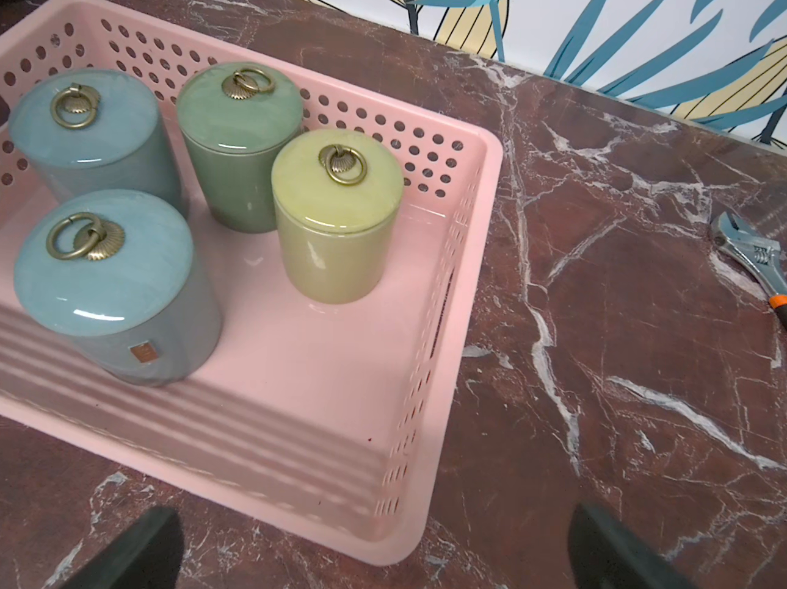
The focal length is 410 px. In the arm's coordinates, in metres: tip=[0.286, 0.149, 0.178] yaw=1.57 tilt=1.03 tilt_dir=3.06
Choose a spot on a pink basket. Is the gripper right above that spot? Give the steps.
Pink basket: at (300, 432)
Where the gripper would land: (348, 544)
Error right in the picture ≈ -0.026 m
Error up in the picture ≈ 0.061 m
Picture right, in the arm's axes = (cos(yaw), sin(yaw)) = (cos(1.57), sin(1.57)) = (0.001, 1.000)
Picture up, in the arm's axes = (-sin(yaw), cos(yaw)) = (-1.000, 0.001)
Move = error right * picture right + error up * picture up = -0.026 * (0.001, 1.000) + 0.061 * (-1.000, 0.001) = (-0.061, -0.026) m
New position = tip + move = (0.286, 0.149) + (-0.061, -0.026) = (0.225, 0.123) m
Length of the move = sqrt((-0.061)^2 + (-0.026)^2) = 0.066 m
Lined up (within 0.02 m)? 0.066 >= 0.02, so no
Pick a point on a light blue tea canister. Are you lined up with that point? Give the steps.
Light blue tea canister: at (109, 270)
Where the gripper would land: (348, 544)
Error right in the picture ≈ -0.117 m
Error up in the picture ≈ 0.102 m
Picture right, in the arm's axes = (cos(yaw), sin(yaw)) = (cos(1.57), sin(1.57)) = (0.001, 1.000)
Picture up, in the arm's axes = (-sin(yaw), cos(yaw)) = (-1.000, 0.001)
Move = error right * picture right + error up * picture up = -0.117 * (0.001, 1.000) + 0.102 * (-1.000, 0.001) = (-0.102, -0.117) m
New position = tip + move = (0.286, 0.149) + (-0.102, -0.117) = (0.184, 0.032) m
Length of the move = sqrt((-0.102)^2 + (-0.117)^2) = 0.155 m
Lined up (within 0.02 m)? 0.155 >= 0.02, so no
